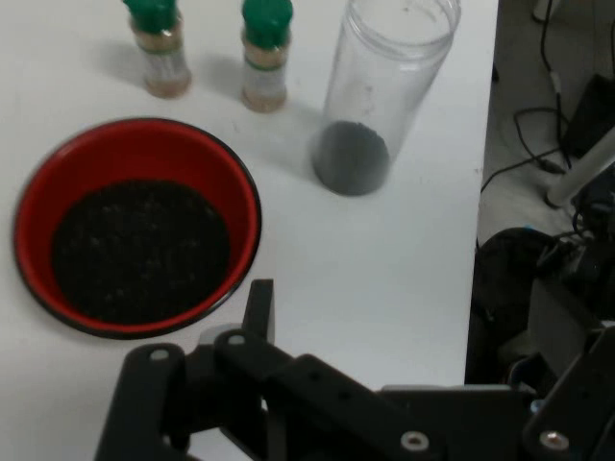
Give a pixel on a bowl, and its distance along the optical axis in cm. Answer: (135, 225), 39.3 cm
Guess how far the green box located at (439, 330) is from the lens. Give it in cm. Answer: Not in frame
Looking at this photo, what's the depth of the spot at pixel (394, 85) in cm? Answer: 33.2
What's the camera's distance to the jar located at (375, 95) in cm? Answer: 34.3
